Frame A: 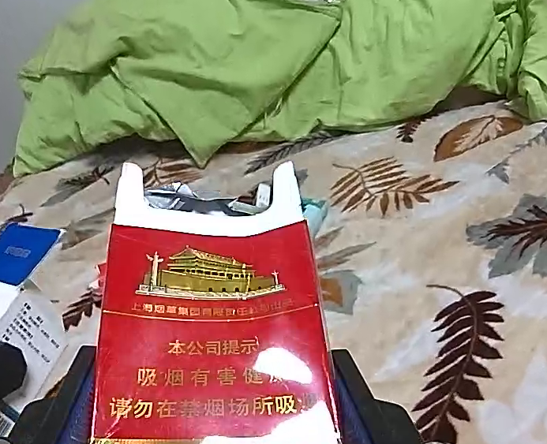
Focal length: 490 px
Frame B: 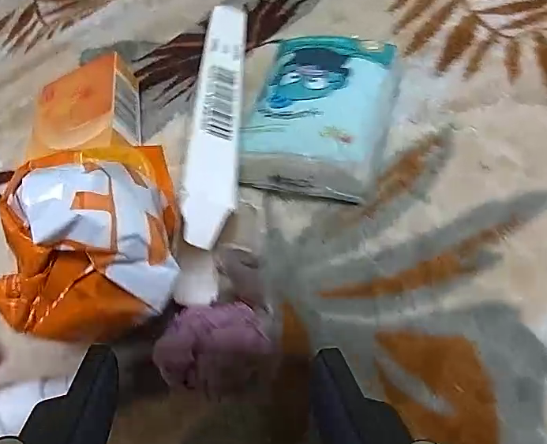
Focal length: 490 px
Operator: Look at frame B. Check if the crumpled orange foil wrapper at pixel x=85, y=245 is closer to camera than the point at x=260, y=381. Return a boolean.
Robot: True
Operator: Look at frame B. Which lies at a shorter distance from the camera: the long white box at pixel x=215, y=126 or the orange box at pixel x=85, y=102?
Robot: The long white box.
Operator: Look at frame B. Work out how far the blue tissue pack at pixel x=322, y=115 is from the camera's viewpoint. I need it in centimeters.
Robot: Roughly 16.6 cm.
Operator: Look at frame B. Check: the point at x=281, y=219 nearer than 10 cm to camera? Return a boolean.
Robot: False
